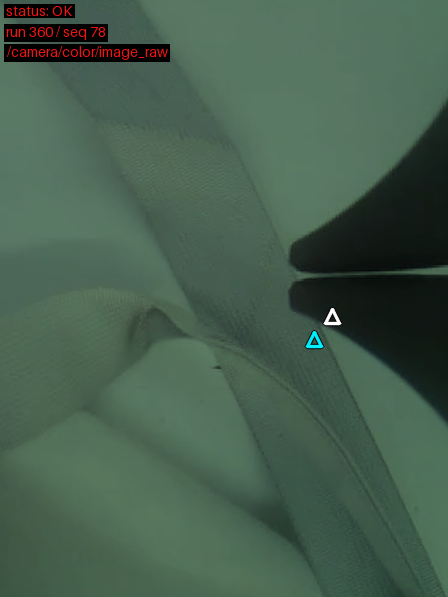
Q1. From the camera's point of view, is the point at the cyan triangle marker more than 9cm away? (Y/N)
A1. Y.

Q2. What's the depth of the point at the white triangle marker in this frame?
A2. 10.3cm.

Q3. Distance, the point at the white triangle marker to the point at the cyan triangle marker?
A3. 12.4cm.

